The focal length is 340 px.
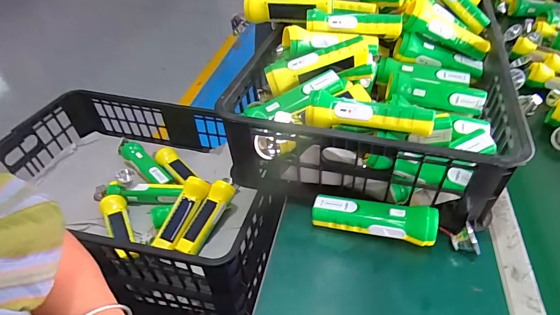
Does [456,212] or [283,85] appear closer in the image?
[456,212]

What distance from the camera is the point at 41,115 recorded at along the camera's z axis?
2.885ft

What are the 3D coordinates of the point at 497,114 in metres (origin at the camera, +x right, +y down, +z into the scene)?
(0.334, -0.067, 0.503)

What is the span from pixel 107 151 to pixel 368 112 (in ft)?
2.643

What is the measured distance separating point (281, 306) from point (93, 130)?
32.53 inches

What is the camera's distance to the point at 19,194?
0.311 m

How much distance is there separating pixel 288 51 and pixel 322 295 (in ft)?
1.325

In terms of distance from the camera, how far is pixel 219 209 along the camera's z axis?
0.727 metres

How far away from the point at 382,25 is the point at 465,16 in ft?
0.653

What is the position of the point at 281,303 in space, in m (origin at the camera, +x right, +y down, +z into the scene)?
(0.002, 0.173, 0.395)

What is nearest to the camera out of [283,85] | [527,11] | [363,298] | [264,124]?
[363,298]

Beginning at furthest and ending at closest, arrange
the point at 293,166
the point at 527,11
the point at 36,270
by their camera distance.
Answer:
1. the point at 527,11
2. the point at 293,166
3. the point at 36,270

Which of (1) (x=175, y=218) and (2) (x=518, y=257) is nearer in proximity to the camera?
(2) (x=518, y=257)

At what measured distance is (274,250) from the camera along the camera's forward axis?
0.453m

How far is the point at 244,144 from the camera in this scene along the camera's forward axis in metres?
0.524

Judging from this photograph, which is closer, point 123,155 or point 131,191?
point 131,191

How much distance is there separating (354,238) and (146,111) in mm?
681

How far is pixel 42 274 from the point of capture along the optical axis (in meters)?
0.283

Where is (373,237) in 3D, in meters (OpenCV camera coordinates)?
(0.129, 0.110, 0.451)

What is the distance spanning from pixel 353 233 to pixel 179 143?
2.081 feet

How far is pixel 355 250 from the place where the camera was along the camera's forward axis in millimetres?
442

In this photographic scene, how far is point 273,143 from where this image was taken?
474 millimetres

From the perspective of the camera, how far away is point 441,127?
1.488 feet
